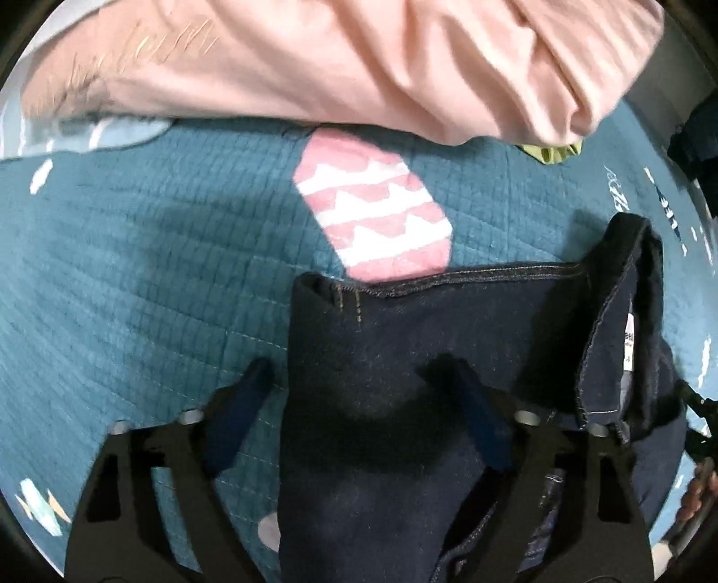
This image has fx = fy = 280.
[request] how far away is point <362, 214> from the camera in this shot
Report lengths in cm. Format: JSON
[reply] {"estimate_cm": 11.2}
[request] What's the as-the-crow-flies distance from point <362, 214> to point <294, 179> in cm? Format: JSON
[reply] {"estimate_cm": 3.6}
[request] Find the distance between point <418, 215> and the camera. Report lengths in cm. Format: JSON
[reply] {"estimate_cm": 11.5}
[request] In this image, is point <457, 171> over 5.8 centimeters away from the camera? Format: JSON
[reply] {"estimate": true}
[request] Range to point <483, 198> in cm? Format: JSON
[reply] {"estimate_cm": 12.2}
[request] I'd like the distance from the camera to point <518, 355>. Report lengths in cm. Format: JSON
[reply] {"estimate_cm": 11.4}
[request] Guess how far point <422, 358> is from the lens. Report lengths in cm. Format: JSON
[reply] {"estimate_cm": 10.6}
